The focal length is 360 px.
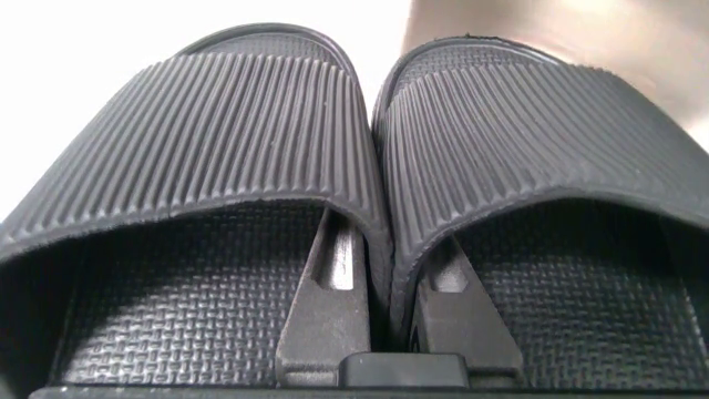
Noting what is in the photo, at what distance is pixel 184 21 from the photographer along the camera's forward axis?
0.361 m

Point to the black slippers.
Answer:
[367, 165]
